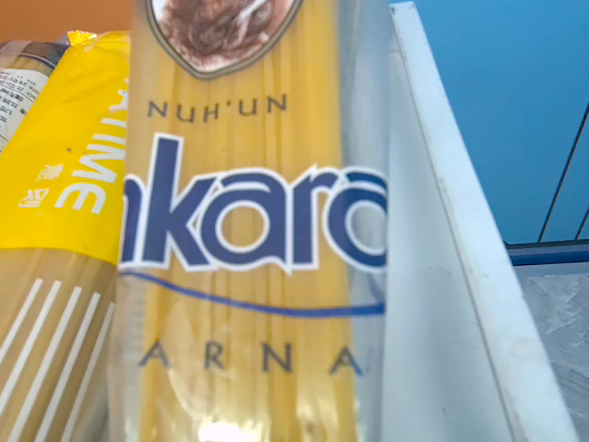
Which object lies further away from the lens, the spot at pixel (473, 5) or the spot at pixel (536, 190)? -> The spot at pixel (536, 190).
Is the spot at pixel (468, 303) or is the spot at pixel (11, 3) the farther one from the camera? -> The spot at pixel (11, 3).
Compute the depth of the spot at pixel (33, 120) in camera coordinates. (in mm) -> Roughly 183 millimeters.
How much larger is the depth of the spot at pixel (468, 94) than that of the spot at pixel (2, 440) (mm)? -> Roughly 299 millimeters.
